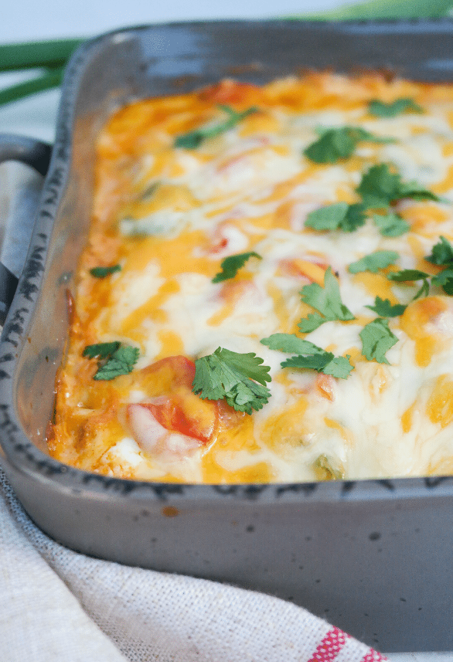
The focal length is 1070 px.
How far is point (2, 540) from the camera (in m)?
0.395
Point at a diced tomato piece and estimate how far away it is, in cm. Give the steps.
Position in the image: (186, 415)
Edges: (141, 403), (217, 424)
Span in the image = √((217 - 141)² + (424 - 403)²) = 79 px
Real span ≈ 3.1 cm
Depth = focal length × real span / span in the image = 1070 × 3.1 / 79 = 42.0 cm
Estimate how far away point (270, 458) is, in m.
0.404
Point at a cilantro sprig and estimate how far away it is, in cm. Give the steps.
Position in the image: (372, 198)
Edges: (306, 226), (426, 188)
Span in the image = √((426 - 306)² + (226 - 188)²) = 126 px
Real span ≈ 5.9 cm
Depth = focal length × real span / span in the image = 1070 × 5.9 / 126 = 50.1 cm
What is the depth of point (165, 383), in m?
0.424
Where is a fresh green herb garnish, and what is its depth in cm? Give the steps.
Position in the image: (339, 144)
Edges: (304, 153), (393, 138)
Span in the image = √((393 - 304)² + (153 - 138)²) = 90 px
Real span ≈ 4.5 cm
Depth = focal length × real span / span in the image = 1070 × 4.5 / 90 = 53.5 cm
